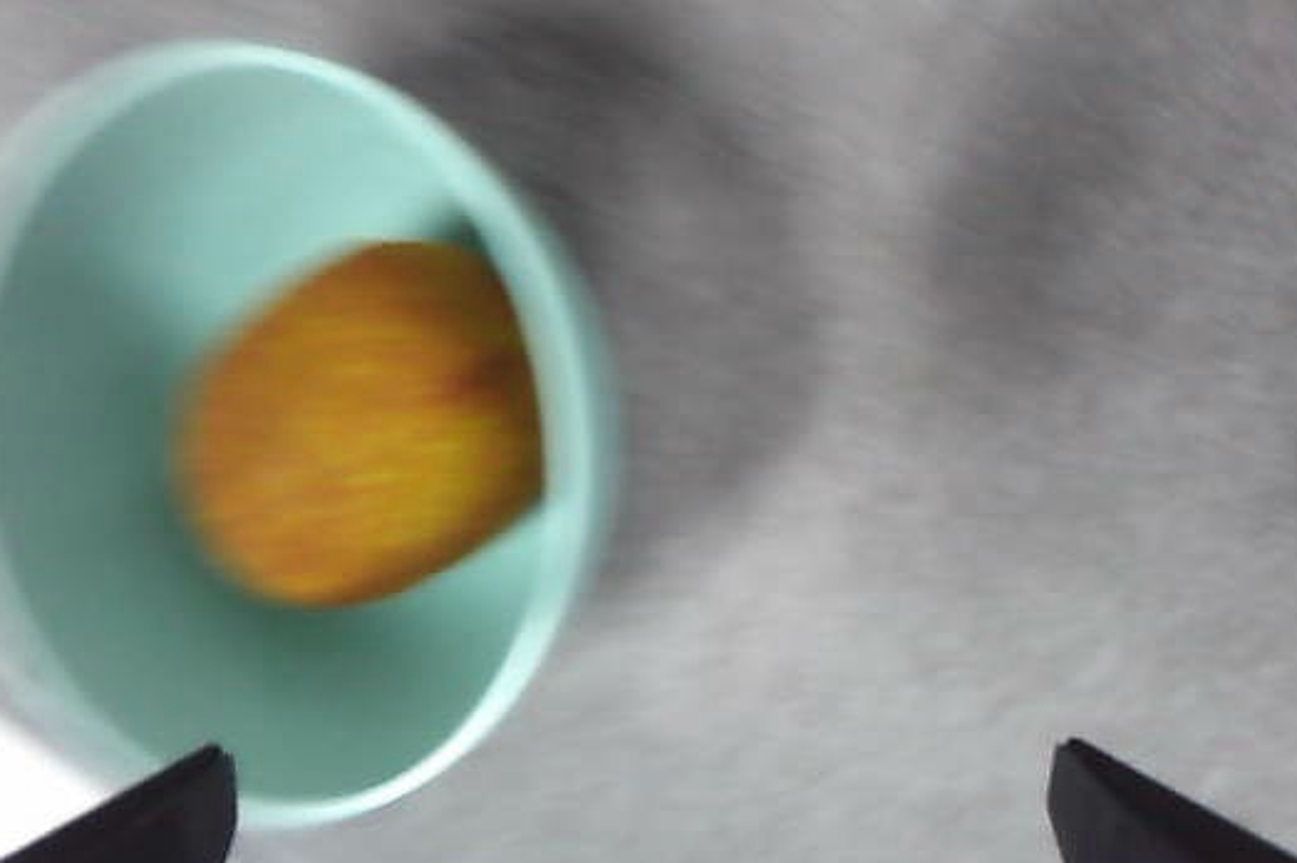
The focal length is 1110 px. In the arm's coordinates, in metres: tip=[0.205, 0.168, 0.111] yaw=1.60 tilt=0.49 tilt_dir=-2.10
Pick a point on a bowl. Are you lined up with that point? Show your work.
Bowl: pixel (192, 177)
Going straight down, the gripper lands at: (840, 625)
Offset right in the image: about -0.109 m
Offset up in the image: about 0.078 m
Image right, in the arm's axes = (cos(yaw), sin(yaw)) = (cos(1.60), sin(1.60)) = (-0.029, 1.000)
Image up, in the arm's axes = (-sin(yaw), cos(yaw)) = (-1.000, -0.029)
Move = offset right * image right + offset up * image up = -0.109 * (-0.029, 1.000) + 0.078 * (-1.000, -0.029) = (-0.075, -0.111) m
Goal = tip + move = (0.205, 0.168) + (-0.075, -0.111) = (0.130, 0.057) m
Distance to move = sqrt((-0.075)^2 + (-0.111)^2) = 0.134 m
Lined up (within 0.02 m)? 0.134 >= 0.02, so no
